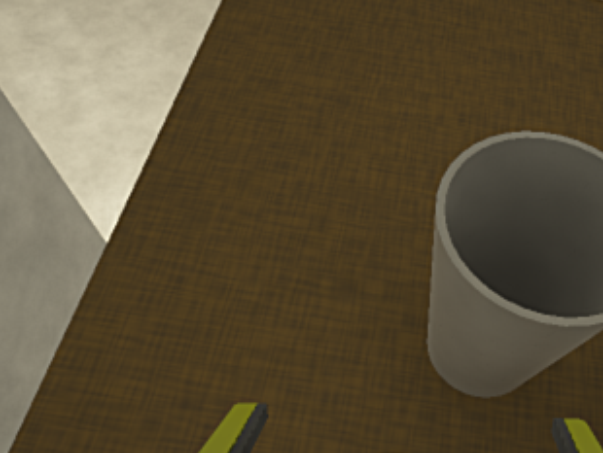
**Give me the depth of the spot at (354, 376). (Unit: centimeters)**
26.0 centimeters

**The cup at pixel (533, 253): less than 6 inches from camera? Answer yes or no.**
No

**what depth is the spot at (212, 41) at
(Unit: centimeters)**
40.7 centimeters

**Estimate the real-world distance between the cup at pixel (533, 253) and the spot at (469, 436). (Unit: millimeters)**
93 millimeters

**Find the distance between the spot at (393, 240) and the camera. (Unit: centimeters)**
30.6 centimeters

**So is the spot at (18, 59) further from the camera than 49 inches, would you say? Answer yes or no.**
Yes

